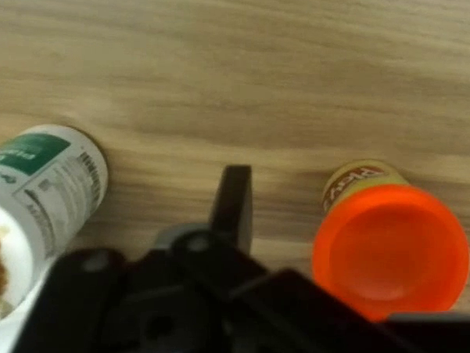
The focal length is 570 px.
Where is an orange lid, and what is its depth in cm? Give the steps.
Position in the image: (392, 250)
Edges: (312, 262), (466, 240)
Apparent span = √((466 - 312)² + (262 - 240)²) = 156 px
Real span ≈ 5.0 cm
Distance = focal length · real span / apparent span = 570 · 5.0 / 156 = 18.3 cm
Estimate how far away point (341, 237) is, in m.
0.184
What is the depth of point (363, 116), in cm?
23.0
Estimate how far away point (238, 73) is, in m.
0.225
